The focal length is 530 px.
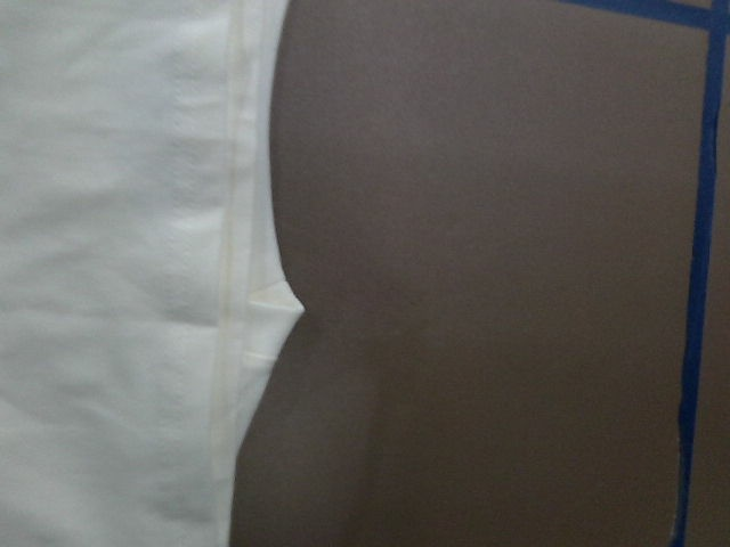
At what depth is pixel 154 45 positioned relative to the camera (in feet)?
0.647

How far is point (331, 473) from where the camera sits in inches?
8.75

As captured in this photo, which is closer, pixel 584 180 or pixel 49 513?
pixel 49 513

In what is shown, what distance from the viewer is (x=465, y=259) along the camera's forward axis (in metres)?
0.231

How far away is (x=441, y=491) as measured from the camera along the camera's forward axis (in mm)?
231

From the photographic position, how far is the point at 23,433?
0.197m

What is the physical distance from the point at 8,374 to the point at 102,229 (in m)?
0.064

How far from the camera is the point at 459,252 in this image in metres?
0.231

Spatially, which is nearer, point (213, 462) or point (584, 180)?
point (213, 462)

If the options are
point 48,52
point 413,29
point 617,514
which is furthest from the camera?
point 617,514

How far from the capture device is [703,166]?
0.252 metres

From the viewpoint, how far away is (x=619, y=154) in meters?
0.244

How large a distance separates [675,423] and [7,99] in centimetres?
31.6

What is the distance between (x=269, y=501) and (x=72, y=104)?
17.3 cm

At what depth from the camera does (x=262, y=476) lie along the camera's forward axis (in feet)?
0.714

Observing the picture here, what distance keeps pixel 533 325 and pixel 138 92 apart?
0.620 feet

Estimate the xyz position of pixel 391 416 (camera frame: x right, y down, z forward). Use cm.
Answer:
(1.1, 6.2, 22.6)

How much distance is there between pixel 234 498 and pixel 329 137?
0.154 metres

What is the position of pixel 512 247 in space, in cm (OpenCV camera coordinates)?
(6.5, -1.1, 23.5)

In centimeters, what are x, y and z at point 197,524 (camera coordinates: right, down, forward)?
(-6.7, 10.1, 20.9)

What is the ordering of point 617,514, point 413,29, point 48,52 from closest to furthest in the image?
point 48,52 < point 413,29 < point 617,514

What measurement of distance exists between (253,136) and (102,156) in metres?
0.056

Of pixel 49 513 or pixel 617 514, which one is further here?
pixel 617 514
